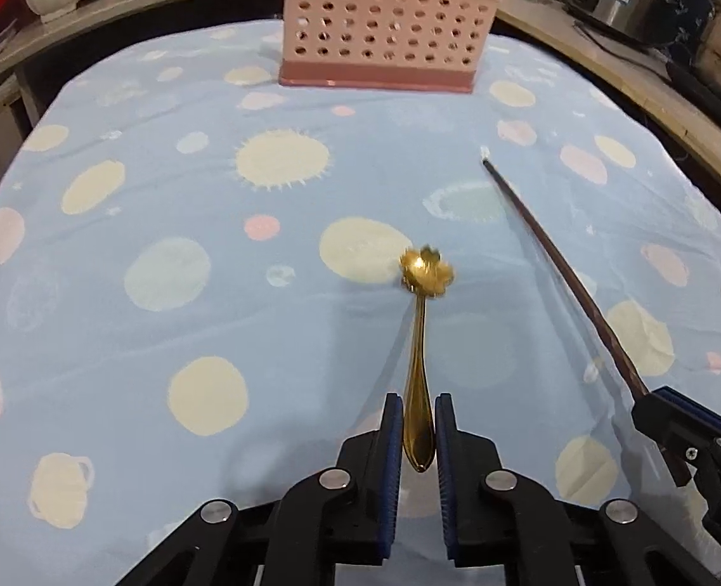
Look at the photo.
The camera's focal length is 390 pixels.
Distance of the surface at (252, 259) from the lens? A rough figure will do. approx. 193 mm
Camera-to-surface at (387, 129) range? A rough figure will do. approx. 274 mm
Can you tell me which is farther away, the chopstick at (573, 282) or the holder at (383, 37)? the holder
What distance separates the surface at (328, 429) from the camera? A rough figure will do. approx. 148 mm
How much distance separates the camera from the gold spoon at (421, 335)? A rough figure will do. approx. 175 mm
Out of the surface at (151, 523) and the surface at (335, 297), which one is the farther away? the surface at (335, 297)
